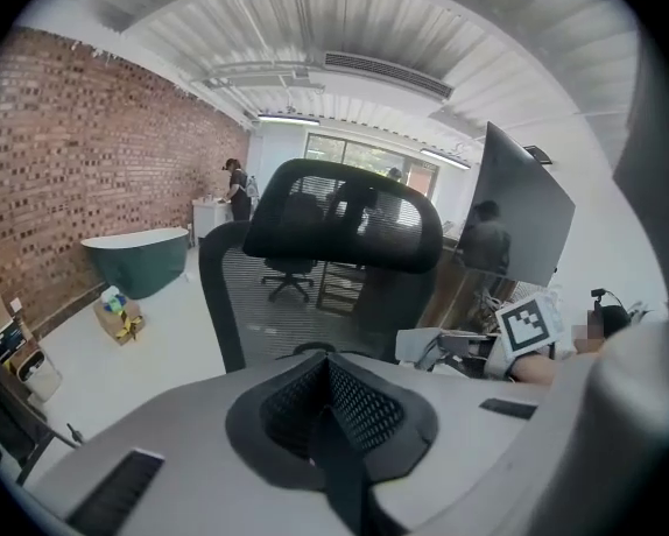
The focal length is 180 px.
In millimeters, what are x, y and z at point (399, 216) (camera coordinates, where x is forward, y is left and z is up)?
(268, -105, 83)

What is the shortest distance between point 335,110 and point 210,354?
12.732 ft

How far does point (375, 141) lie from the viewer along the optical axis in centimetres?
327.7

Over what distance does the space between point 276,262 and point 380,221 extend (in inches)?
7.02

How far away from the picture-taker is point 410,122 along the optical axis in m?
2.389

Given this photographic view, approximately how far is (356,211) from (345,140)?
13.472 feet

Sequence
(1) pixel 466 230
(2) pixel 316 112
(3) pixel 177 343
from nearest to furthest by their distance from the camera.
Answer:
(1) pixel 466 230 < (3) pixel 177 343 < (2) pixel 316 112

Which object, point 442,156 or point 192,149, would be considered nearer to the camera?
point 192,149

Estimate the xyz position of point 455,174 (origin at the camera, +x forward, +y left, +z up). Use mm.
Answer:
(3317, -2819, 2139)

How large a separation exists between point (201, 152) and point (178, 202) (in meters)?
0.882

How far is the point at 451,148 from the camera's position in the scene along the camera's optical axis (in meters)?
2.814

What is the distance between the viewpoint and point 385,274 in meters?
0.328

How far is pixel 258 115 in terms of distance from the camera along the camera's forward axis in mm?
2626

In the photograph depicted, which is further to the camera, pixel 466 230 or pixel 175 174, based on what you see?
pixel 175 174

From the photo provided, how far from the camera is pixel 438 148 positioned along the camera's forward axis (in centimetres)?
304.6

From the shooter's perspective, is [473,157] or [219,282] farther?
[473,157]

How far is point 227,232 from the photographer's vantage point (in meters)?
0.243

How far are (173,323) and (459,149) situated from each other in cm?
508.4

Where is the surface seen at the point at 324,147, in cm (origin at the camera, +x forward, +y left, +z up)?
(339.6, 20.6, 267.0)

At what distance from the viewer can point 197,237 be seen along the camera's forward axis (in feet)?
7.736

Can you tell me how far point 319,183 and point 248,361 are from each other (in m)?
0.381

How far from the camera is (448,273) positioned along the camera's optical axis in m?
1.029

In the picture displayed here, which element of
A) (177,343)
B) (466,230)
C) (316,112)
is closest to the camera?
(466,230)
